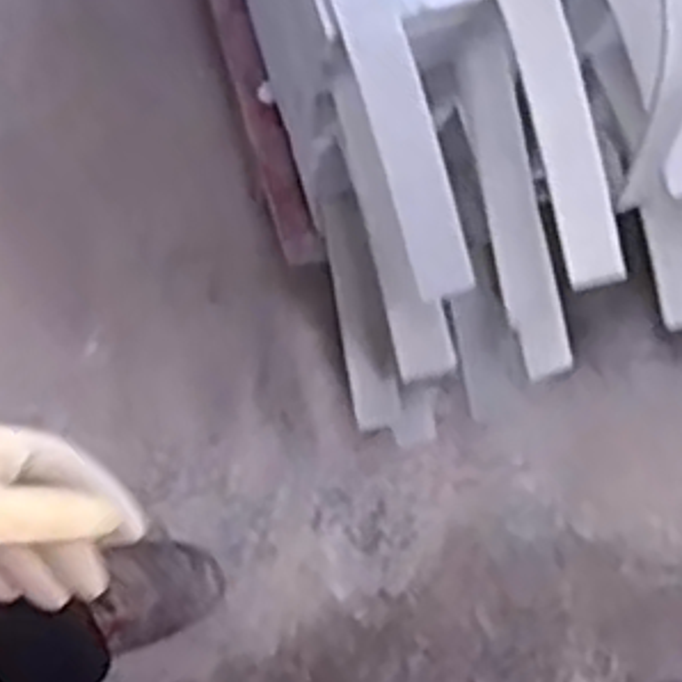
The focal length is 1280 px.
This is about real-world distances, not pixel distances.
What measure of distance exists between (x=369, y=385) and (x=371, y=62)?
337 mm

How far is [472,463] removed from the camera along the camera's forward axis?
4.246 ft

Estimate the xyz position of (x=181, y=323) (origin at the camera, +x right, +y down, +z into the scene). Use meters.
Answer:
(-0.165, -0.018, 1.322)

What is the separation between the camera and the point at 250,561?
1.26m

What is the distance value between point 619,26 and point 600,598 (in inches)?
23.48

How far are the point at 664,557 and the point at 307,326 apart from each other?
0.42m

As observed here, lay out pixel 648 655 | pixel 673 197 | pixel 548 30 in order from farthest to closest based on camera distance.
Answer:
pixel 648 655 > pixel 673 197 > pixel 548 30

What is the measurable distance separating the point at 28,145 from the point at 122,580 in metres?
0.49

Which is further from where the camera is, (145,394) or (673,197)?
(145,394)

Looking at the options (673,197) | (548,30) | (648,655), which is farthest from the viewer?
(648,655)

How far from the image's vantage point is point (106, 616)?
3.905ft

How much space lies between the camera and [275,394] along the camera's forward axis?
1291 millimetres

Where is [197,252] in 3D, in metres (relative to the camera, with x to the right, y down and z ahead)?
(-0.150, -0.092, 1.329)

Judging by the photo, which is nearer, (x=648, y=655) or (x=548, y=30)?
(x=548, y=30)

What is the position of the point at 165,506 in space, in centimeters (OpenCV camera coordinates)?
(-17.5, 16.5, 127.6)

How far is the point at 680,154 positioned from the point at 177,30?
661 millimetres

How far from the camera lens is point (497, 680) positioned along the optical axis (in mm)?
1250

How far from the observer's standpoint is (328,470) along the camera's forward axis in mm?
1275

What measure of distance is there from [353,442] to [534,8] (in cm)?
58.4

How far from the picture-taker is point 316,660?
1259mm

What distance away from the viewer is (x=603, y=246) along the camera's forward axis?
80.2 centimetres

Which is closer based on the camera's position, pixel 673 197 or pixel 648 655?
pixel 673 197

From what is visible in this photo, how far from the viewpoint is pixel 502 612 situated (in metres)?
1.27
